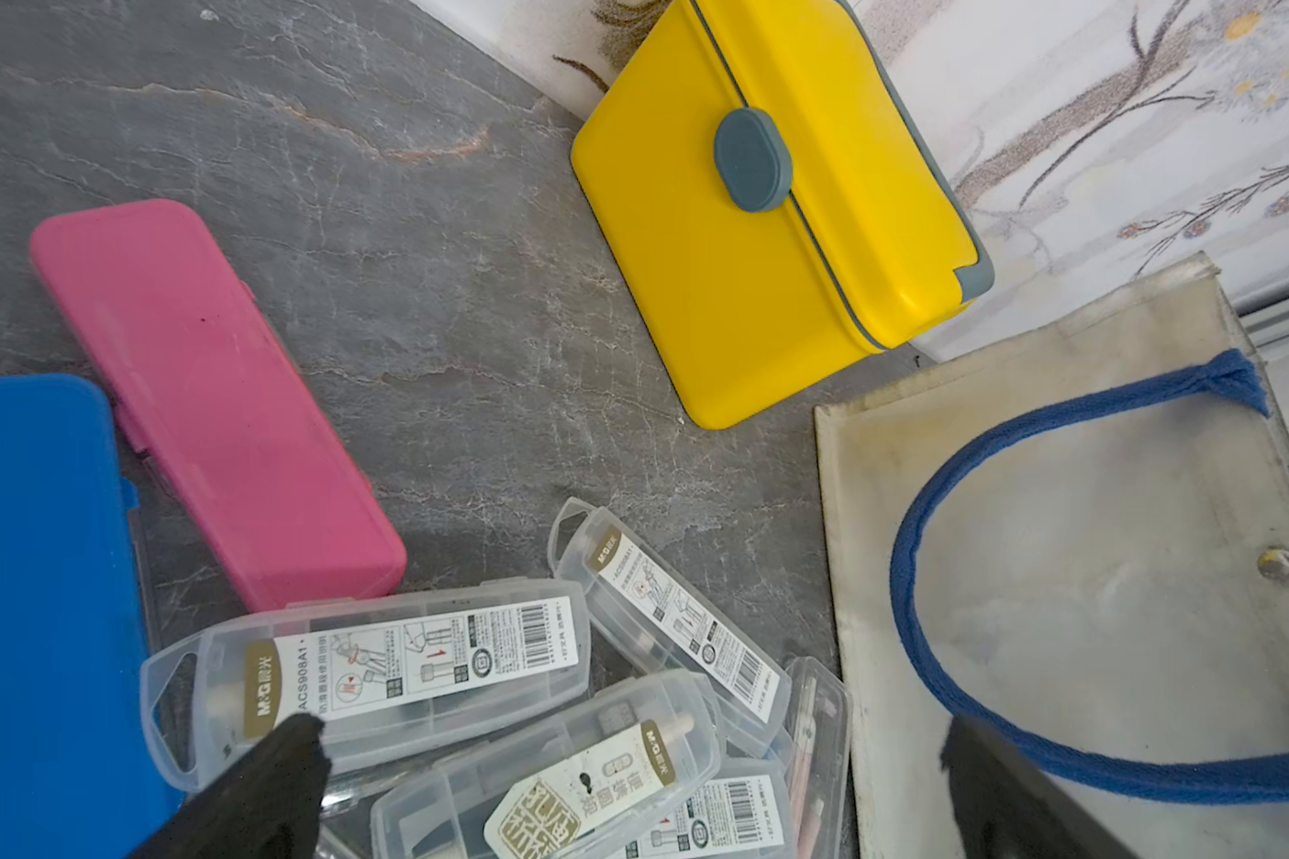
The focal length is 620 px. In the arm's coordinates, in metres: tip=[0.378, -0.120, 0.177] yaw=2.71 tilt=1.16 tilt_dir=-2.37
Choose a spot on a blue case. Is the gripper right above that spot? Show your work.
Blue case: pixel (24, 788)
Where the gripper would land: (361, 770)
Gap right in the image ~ -0.073 m
Gap up in the image ~ -0.005 m
Image right, in the arm's axes = (cos(yaw), sin(yaw)) = (cos(2.71), sin(2.71)) = (-0.908, 0.418)
Image up, in the arm's axes = (-sin(yaw), cos(yaw)) = (-0.418, -0.908)
Move = gap right * image right + gap up * image up = -0.073 * (-0.908, 0.418) + (-0.005) * (-0.418, -0.908) = (0.068, -0.026) m
Goal = tip + move = (0.378, -0.120) + (0.068, -0.026) = (0.446, -0.146) m
Distance to move = sqrt(0.068**2 + (-0.026)**2) = 0.073 m
Lined up (within 0.02 m)? 0.073 >= 0.02, so no
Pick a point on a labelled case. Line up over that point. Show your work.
Labelled case: pixel (421, 670)
Where the gripper would land: (361, 770)
Gap right in the image ~ 0.011 m
Gap up in the image ~ 0.025 m
Image right, in the arm's axes = (cos(yaw), sin(yaw)) = (cos(2.71), sin(2.71)) = (-0.908, 0.418)
Image up, in the arm's axes = (-sin(yaw), cos(yaw)) = (-0.418, -0.908)
Move = gap right * image right + gap up * image up = 0.011 * (-0.908, 0.418) + 0.025 * (-0.418, -0.908) = (-0.020, -0.018) m
Goal = tip + move = (0.378, -0.120) + (-0.020, -0.018) = (0.358, -0.138) m
Distance to move = sqrt((-0.020)**2 + (-0.018)**2) = 0.027 m
Lined up before the move (within 0.02 m)? 0.027 >= 0.02, so no
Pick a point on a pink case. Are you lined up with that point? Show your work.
Pink case: pixel (213, 403)
Where the gripper would land: (361, 770)
Gap right in the image ~ -0.066 m
Gap up in the image ~ 0.100 m
Image right, in the arm's axes = (cos(yaw), sin(yaw)) = (cos(2.71), sin(2.71)) = (-0.908, 0.418)
Image up, in the arm's axes = (-sin(yaw), cos(yaw)) = (-0.418, -0.908)
Move = gap right * image right + gap up * image up = -0.066 * (-0.908, 0.418) + 0.100 * (-0.418, -0.908) = (0.018, -0.118) m
Goal = tip + move = (0.378, -0.120) + (0.018, -0.118) = (0.396, -0.238) m
Distance to move = sqrt(0.018**2 + (-0.118)**2) = 0.119 m
Lined up (within 0.02 m)? 0.119 >= 0.02, so no
